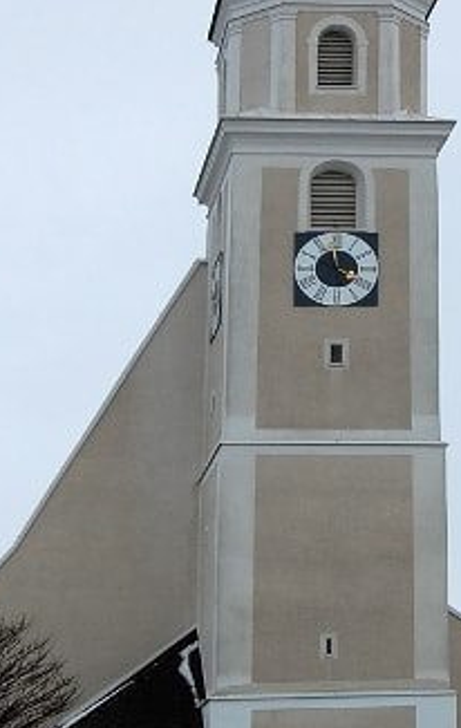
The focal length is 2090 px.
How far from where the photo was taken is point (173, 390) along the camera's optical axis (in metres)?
36.3

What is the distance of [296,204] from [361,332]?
2.31 metres

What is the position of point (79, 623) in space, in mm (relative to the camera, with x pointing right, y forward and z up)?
(-2491, 34855, -4255)

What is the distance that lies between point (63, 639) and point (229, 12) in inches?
420

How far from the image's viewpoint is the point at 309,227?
33163 mm

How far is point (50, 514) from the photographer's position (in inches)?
1390

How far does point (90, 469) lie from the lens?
117ft

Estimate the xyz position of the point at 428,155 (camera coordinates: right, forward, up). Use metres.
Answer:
(3.17, 33.35, 3.33)

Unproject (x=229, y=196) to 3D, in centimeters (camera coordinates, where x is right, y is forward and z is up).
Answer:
(-2, 3325, 267)

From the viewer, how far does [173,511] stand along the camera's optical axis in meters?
35.7

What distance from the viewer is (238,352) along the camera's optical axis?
32.4 m

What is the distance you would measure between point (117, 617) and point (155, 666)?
165cm

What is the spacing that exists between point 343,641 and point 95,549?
548 cm

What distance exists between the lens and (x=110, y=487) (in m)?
35.6

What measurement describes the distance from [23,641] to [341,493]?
5919 millimetres

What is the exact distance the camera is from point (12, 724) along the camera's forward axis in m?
22.0

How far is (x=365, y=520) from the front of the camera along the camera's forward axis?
31974 mm

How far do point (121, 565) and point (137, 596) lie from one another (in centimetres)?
58
